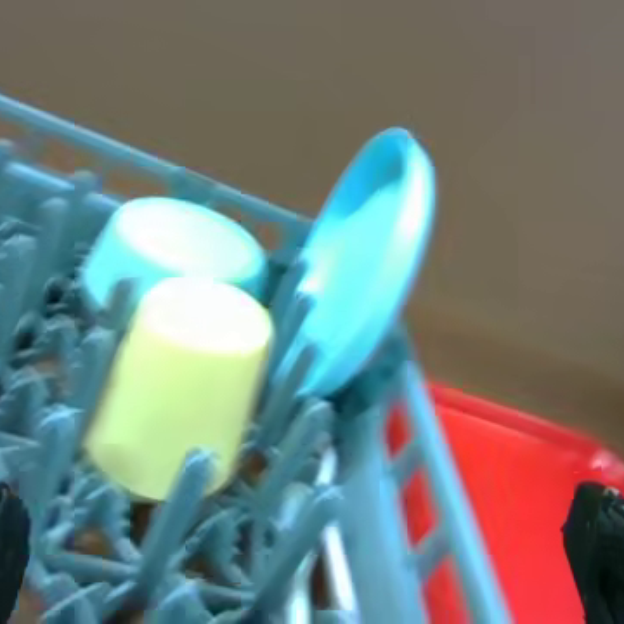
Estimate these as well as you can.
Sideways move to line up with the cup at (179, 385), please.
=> Roughly 0.048 meters left.
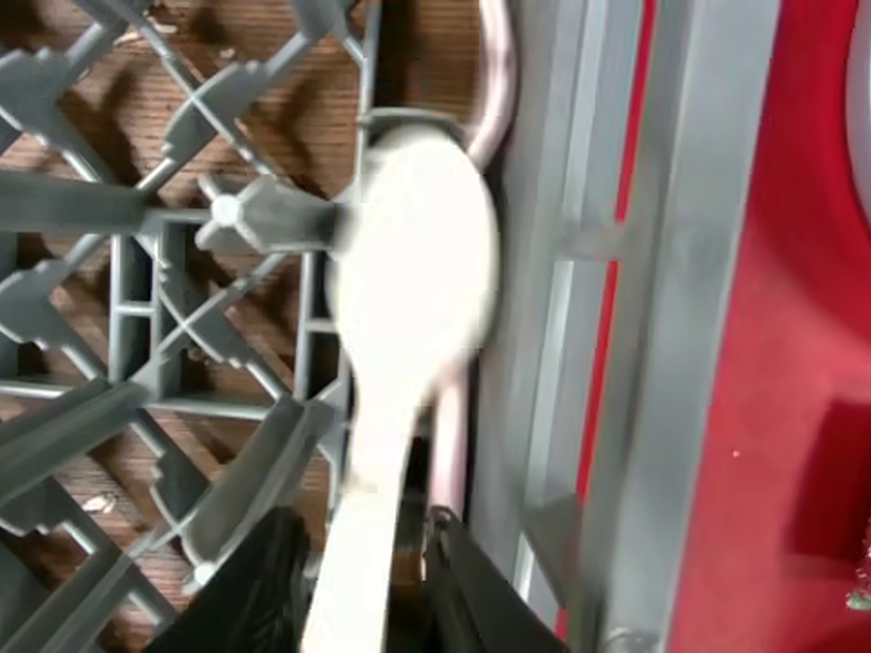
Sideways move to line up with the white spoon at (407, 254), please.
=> Roughly 0.010 meters right.
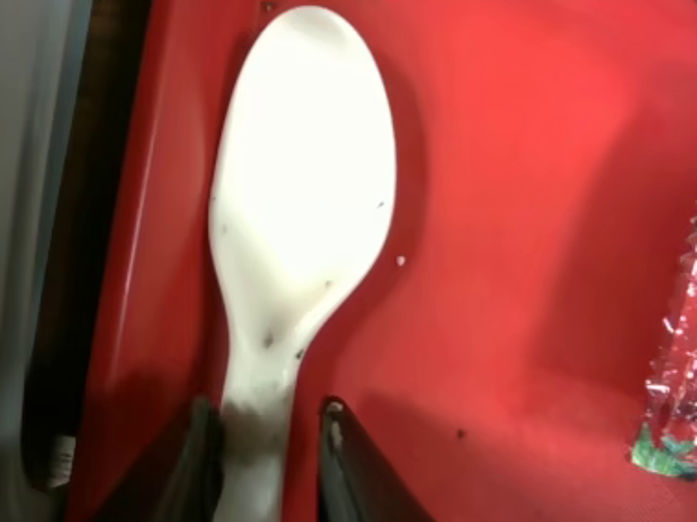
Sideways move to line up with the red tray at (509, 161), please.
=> Roughly 0.042 meters right.
